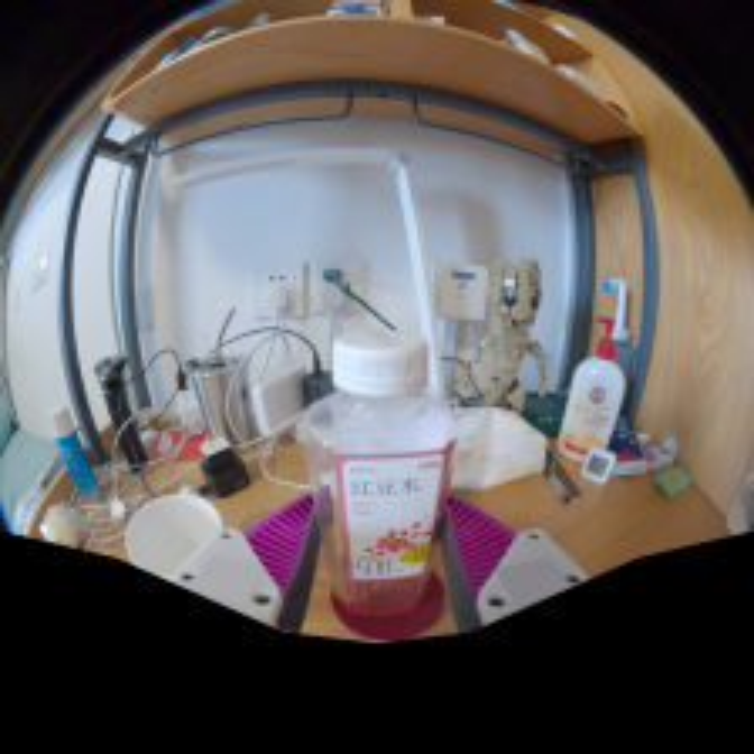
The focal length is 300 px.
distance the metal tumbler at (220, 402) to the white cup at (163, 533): 0.199 m
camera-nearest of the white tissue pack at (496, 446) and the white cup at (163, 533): the white cup
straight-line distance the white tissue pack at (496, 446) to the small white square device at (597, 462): 0.148 m
